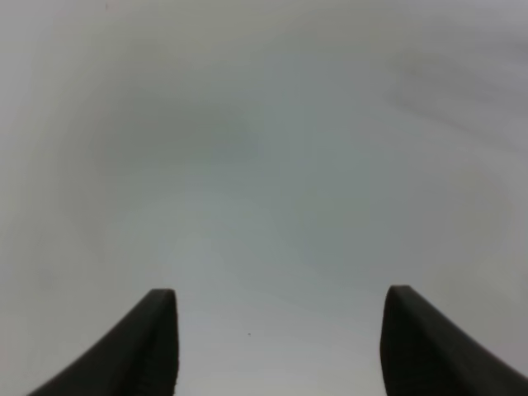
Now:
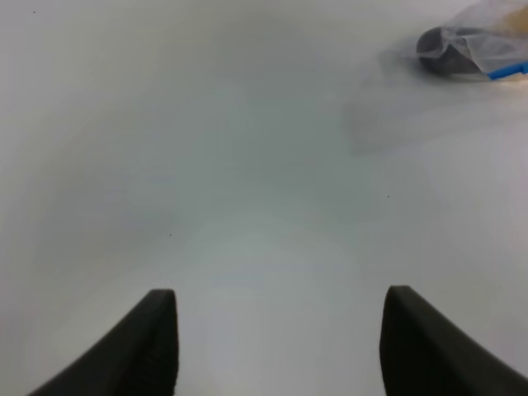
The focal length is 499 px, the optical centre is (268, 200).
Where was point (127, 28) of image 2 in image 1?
[224, 30]
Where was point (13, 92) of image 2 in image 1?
[90, 119]
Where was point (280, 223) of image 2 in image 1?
hidden
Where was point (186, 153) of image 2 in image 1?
[289, 226]
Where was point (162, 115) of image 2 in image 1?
[262, 167]
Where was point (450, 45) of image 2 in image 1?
out of view
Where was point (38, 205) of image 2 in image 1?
[115, 288]
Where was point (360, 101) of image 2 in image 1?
[516, 163]
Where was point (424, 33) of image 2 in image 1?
out of view
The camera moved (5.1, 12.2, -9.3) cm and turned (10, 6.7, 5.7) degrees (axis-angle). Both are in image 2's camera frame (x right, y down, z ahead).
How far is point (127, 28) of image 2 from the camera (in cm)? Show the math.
In image 1: (224, 30)
Lens distortion: small
Corrected for the turn = (224, 30) rotated by (-10, -6.7, -5.7) degrees = (155, 128)
Disparity in y = 128 − 28 = 100 px
Pixels from centre = 128 − 200 = -72 px
Depth = (focal length × move down − pixels from centre × move ahead) / disparity = (499 × 12.2 − (-72) × (-9.3)) / 100 = (6087.8 − 669.6) / 100 = 5418.2 / 100 = 54.2 cm
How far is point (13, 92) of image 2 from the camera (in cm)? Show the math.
In image 1: (90, 119)
Lens distortion: small
Corrected for the turn = (90, 119) rotated by (-10, -6.7, -5.7) degrees = (20, 227)
Disparity in y = 227 − 92 = 135 px
Pixels from centre = 227 − 200 = 27 px
Depth = (focal length × move down − pixels from centre × move ahead) / disparity = (499 × 12.2 − 27 × (-9.3)) / 135 = (6087.8 − (-251.1)) / 135 = 6338.9 / 135 = 47.0 cm
